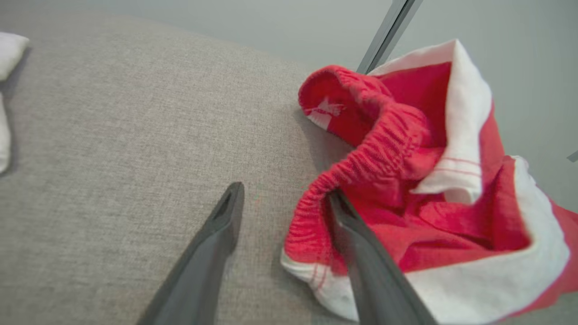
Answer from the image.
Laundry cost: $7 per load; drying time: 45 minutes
- Which is the closer of the two, the point at [63, 304] or the point at [169, 166]? Return JSON.
- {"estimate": "point at [63, 304]"}
- How far do you reckon the point at [63, 304] is from the elastic waistband at [361, 157] in inches? A rough figure will do. Return JSON.
- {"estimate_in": 5}
- Depth-wise, which is further back, the point at [62, 136] or the elastic waistband at [361, 157]? Return JSON.
- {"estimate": "point at [62, 136]"}
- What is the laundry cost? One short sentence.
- The laundry cost is $7 per load.
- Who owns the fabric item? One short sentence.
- The photo can't tell me who owns it.
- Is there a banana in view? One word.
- No
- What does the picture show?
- A crumpled red and white garment lies on a grey surface next to dark gripper fingers, with a bit of white at the left edge.
